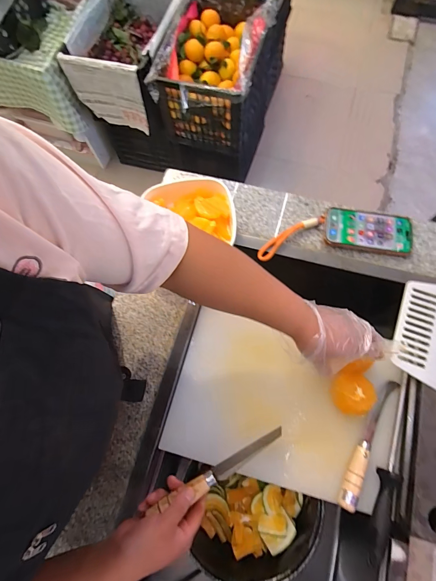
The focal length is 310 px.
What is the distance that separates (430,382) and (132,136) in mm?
1474

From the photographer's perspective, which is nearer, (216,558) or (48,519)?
(48,519)

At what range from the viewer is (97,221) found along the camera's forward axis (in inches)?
9.72

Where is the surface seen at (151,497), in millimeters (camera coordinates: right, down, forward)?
(-86, 268, 398)

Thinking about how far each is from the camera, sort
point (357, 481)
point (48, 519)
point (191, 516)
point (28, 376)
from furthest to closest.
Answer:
point (357, 481), point (191, 516), point (48, 519), point (28, 376)

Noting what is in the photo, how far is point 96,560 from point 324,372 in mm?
351

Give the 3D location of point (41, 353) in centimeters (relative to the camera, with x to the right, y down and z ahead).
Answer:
(-12.5, 4.5, 21.9)

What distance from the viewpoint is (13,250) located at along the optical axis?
0.196m

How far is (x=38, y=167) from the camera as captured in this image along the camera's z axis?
0.208 meters

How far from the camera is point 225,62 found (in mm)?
1209

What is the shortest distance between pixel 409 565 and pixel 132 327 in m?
0.499

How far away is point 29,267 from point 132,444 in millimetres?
355

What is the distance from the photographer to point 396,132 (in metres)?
1.653

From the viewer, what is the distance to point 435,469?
432mm

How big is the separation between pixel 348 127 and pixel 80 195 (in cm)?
188.8

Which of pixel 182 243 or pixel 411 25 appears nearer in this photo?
pixel 182 243

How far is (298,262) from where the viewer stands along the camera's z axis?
54.8cm

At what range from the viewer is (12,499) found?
0.644 feet

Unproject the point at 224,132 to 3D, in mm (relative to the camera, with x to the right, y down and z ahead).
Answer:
(26, -615, 1201)

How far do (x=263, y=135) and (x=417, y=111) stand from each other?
0.890m

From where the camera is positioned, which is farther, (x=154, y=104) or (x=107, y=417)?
(x=154, y=104)

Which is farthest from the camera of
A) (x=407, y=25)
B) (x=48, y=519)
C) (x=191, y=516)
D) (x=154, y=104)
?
(x=407, y=25)

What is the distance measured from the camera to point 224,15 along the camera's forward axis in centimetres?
129.7
